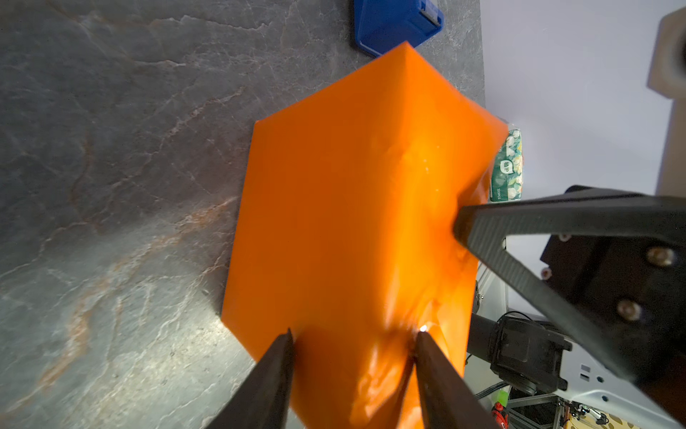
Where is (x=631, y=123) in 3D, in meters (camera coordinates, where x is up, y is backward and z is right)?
(0.141, -0.413, 0.487)

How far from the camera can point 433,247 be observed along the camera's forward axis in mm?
93

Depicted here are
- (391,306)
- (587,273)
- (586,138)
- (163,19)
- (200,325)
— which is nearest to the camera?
(391,306)

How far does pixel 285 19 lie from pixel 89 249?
0.19m

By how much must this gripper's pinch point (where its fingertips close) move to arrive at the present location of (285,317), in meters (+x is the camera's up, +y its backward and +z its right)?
(0.006, -0.015, -0.027)

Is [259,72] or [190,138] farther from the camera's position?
[259,72]

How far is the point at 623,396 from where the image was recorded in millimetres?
277

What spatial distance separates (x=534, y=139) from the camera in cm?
50.5

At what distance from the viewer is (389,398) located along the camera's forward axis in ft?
0.25

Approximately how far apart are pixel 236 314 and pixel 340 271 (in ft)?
0.31

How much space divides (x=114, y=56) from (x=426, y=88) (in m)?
0.15

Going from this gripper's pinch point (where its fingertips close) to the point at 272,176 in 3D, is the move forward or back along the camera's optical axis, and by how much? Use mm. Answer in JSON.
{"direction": "forward", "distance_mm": 47}

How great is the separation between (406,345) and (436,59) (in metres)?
0.36

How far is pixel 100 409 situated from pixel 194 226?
0.10 meters

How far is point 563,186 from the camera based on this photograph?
20.09 inches

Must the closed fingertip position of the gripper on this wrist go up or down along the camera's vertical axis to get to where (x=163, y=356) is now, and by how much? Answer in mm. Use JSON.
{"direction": "down", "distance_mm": 31}

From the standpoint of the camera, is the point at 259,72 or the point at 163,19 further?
the point at 259,72

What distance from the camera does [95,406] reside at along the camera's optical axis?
12.7 centimetres

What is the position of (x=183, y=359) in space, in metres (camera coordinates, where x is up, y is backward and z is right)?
(-0.088, -0.153, -0.104)

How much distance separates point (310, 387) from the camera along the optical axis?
0.292 ft

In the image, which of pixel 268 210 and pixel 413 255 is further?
pixel 268 210

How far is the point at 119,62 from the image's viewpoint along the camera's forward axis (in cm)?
12.4

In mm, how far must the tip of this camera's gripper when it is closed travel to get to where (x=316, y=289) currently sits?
25

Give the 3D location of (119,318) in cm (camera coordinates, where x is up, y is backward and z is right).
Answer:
(-5.4, -13.1, -12.4)

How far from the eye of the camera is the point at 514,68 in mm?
472

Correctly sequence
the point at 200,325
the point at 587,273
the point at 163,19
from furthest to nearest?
the point at 200,325, the point at 163,19, the point at 587,273

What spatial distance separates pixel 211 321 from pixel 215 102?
0.14m
